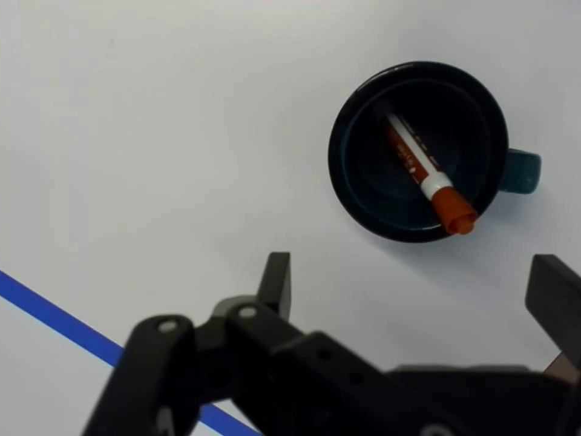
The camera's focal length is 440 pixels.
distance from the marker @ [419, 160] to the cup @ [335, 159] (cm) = 5.3
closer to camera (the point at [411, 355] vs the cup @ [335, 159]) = cup @ [335, 159]
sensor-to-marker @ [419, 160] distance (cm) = 26.4
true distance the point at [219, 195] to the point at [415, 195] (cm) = 16.1
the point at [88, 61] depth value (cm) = 37.1
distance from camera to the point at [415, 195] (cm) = 32.3
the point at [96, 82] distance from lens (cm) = 37.4
